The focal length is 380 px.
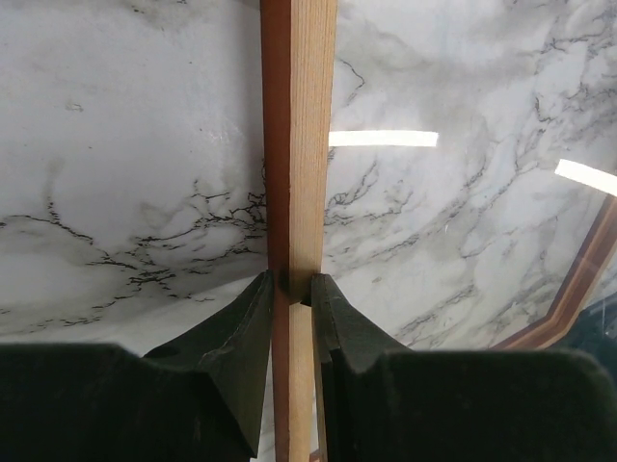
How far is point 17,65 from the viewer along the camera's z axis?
3.47 inches

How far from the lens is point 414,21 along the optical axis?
13.7 centimetres

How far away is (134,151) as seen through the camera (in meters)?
0.110

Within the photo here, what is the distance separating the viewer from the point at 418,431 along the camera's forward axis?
0.099 ft

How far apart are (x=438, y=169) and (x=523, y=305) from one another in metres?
0.225

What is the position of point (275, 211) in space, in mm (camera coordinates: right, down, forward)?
(-13, -9, 138)

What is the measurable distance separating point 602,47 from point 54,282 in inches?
11.11

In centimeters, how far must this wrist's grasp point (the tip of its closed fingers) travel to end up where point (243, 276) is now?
2.2

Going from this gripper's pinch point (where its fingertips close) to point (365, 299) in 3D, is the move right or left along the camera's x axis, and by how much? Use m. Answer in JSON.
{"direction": "right", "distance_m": 0.036}

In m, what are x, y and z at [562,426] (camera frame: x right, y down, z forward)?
(0.021, 0.016, 0.031)

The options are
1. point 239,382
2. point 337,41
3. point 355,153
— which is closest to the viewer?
point 239,382

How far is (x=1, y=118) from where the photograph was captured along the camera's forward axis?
3.59 inches

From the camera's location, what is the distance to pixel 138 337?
5.63 inches

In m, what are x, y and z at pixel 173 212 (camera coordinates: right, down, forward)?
(-0.046, -0.008, 0.125)

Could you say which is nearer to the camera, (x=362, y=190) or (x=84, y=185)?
(x=84, y=185)

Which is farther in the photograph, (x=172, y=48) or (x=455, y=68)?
(x=455, y=68)

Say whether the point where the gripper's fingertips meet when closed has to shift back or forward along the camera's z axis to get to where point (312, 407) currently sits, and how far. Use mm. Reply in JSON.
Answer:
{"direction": "forward", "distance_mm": 50}

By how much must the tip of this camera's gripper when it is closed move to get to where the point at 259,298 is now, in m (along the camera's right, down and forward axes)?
(-0.009, 0.000, -0.036)

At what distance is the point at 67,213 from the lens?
10.9cm

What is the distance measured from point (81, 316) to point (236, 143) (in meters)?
0.078

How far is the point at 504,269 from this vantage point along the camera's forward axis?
28.2 cm

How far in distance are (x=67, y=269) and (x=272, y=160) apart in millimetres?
74

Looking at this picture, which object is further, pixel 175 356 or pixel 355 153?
pixel 355 153

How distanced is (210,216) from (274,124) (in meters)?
0.039

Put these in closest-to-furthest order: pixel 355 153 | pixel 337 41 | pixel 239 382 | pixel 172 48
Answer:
pixel 239 382
pixel 172 48
pixel 337 41
pixel 355 153

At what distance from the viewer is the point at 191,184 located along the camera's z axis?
12.4cm
